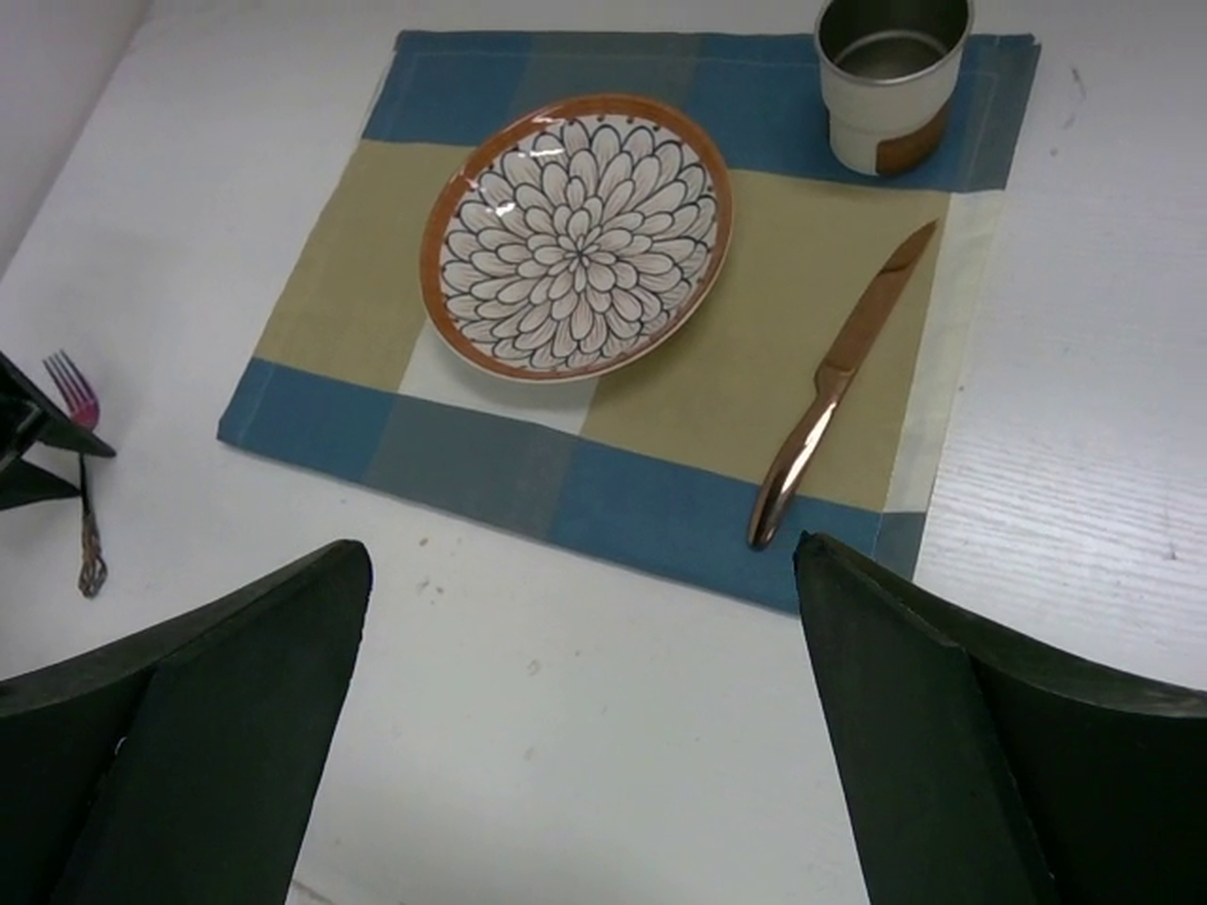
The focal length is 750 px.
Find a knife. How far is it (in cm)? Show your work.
Pixel: (864, 321)
Edges: (748, 540), (911, 234)
Apparent size = sqrt((911 - 748)^2 + (540 - 234)^2) = 347 px
Physical size: about 20.1 cm
Depth = focal length * physical size / apparent size = 750 * 20.1 / 347 = 43.4 cm
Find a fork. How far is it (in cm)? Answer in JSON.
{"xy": [82, 400], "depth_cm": 58.9}
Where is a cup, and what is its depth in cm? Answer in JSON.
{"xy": [891, 55], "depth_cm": 42.5}
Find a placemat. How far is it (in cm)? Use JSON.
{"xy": [634, 466], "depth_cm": 43.4}
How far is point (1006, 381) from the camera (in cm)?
38.9
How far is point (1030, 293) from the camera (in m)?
0.398
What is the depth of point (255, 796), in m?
0.101
